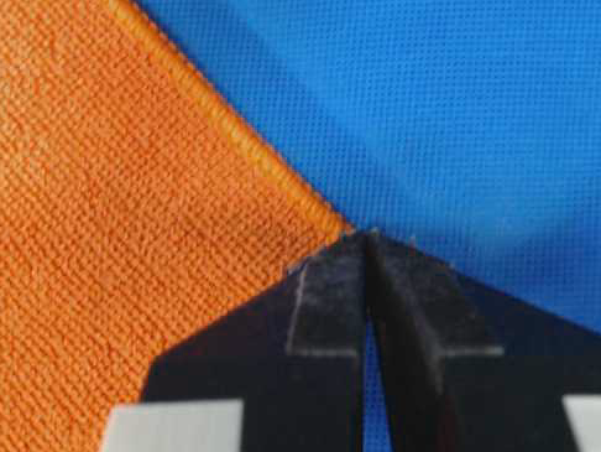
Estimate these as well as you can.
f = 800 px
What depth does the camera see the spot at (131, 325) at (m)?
0.161 m
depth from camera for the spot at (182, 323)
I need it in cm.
16.1 cm
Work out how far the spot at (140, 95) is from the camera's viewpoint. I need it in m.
0.164 m
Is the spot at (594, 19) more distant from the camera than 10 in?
No
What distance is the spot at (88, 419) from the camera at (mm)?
160 mm
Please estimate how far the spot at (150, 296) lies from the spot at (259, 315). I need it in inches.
2.4 in
